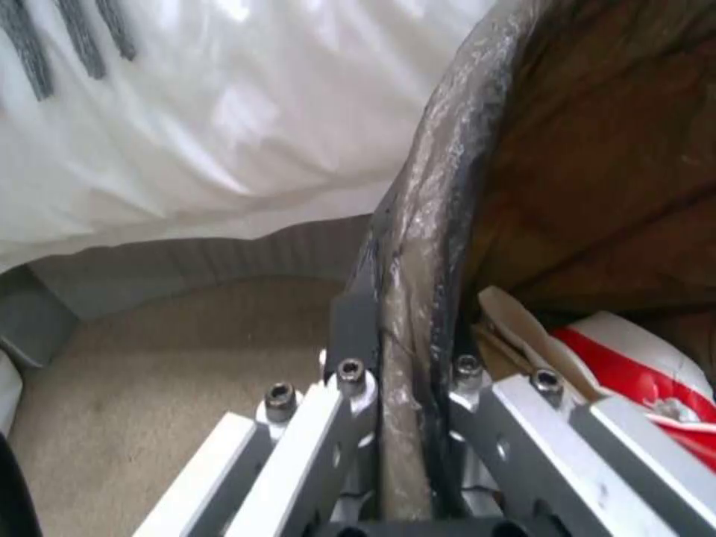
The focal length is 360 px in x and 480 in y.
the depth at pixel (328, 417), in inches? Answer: The depth is 3.4 in.
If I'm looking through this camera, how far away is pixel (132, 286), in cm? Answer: 67.5 cm, roughly.
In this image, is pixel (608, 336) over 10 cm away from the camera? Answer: Yep
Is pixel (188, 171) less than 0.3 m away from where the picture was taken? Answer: Nope
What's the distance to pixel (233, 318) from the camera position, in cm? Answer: Somewhere near 68.3 cm.
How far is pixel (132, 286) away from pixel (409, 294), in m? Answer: They're about 0.716 m apart.
